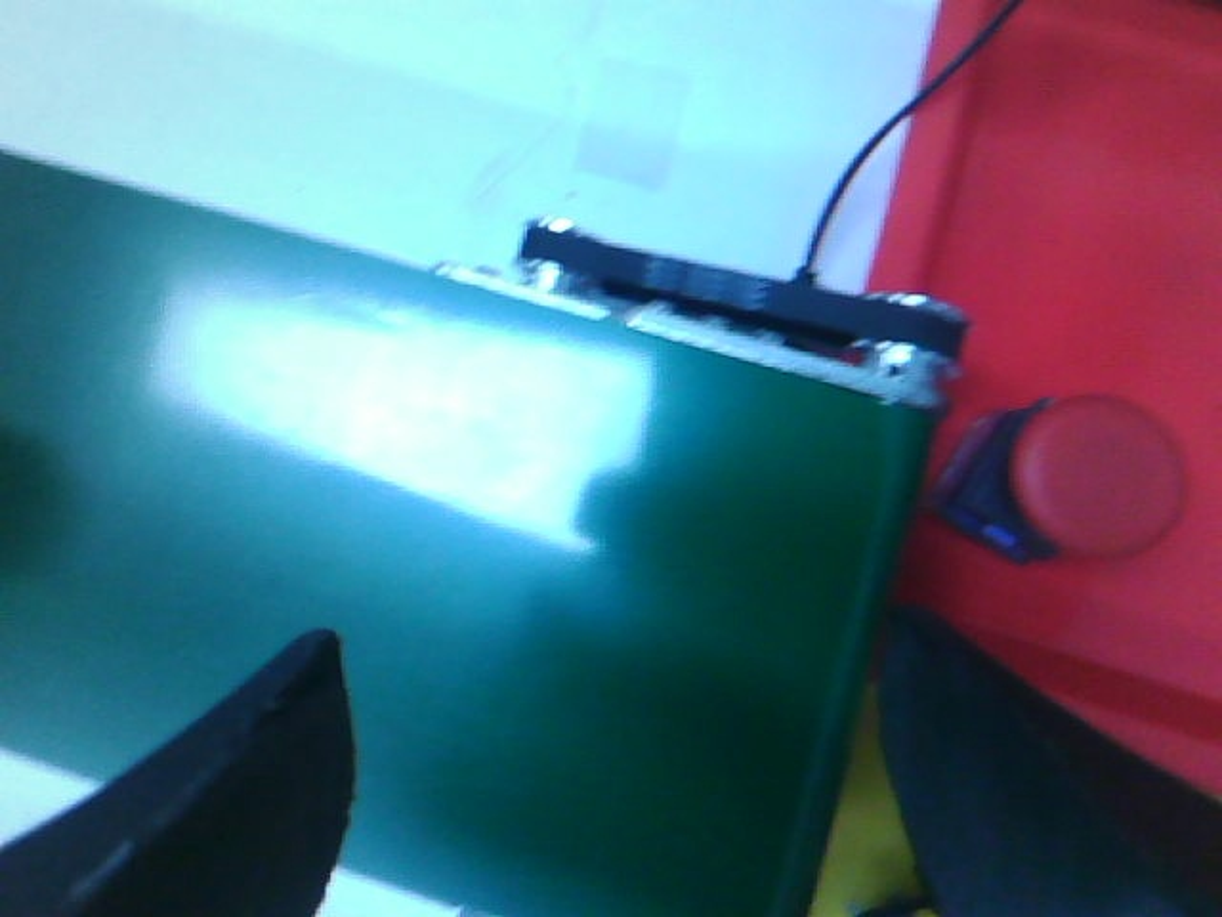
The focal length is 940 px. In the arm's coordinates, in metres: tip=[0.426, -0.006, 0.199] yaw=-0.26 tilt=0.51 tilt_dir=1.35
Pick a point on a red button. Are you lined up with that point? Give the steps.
Red button: pixel (1096, 469)
Spot straight below the gripper: (636, 639)
Gap right in the picture ≈ 0.106 m
Gap up in the picture ≈ 0.037 m
Picture right, in the arm's axes = (cos(yaw), sin(yaw)) = (cos(-0.26), sin(-0.26)) = (0.966, -0.257)
Picture up, in the arm's axes = (-sin(yaw), cos(yaw)) = (0.257, 0.966)
Move = gap right × picture right + gap up × picture up = 0.106 × (0.966, -0.257) + 0.037 × (0.257, 0.966) = (0.112, 0.008) m
Goal = tip + move = (0.426, -0.006) + (0.112, 0.008) = (0.538, 0.002) m
Length of the move = √(0.112² + 0.008²) = 0.112 m
Lined up (within 0.02 m)? 0.112 ≥ 0.02, so no
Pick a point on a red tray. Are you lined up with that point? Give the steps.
Red tray: pixel (1058, 201)
Spot straight below the gripper: (636, 639)
Gap right in the picture ≈ 0.137 m
Gap up in the picture ≈ 0.128 m
Picture right, in the arm's axes = (cos(yaw), sin(yaw)) = (cos(-0.26), sin(-0.26)) = (0.966, -0.257)
Picture up, in the arm's axes = (-sin(yaw), cos(yaw)) = (0.257, 0.966)
Move = gap right × picture right + gap up × picture up = 0.137 × (0.966, -0.257) + 0.128 × (0.257, 0.966) = (0.165, 0.088) m
Goal = tip + move = (0.426, -0.006) + (0.165, 0.088) = (0.591, 0.082) m
Length of the move = √(0.165² + 0.088²) = 0.187 m
Lined up (within 0.02 m)? 0.187 ≥ 0.02, so no
